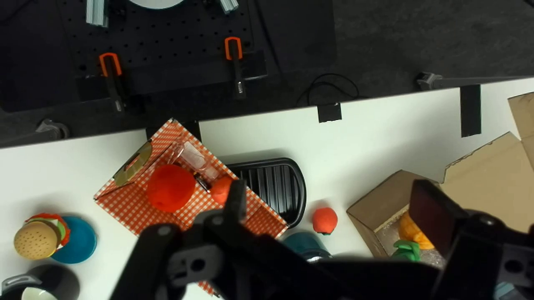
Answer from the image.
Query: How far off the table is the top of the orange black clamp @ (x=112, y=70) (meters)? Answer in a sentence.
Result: It reaches 0.050 m.
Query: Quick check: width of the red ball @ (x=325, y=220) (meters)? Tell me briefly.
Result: Looks like 0.051 m.
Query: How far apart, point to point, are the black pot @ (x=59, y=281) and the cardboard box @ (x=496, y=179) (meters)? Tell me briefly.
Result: approx 0.842 m
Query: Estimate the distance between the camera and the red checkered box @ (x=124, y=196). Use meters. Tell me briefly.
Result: Around 0.522 m.
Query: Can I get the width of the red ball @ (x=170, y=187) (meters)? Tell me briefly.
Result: Just about 0.073 m.
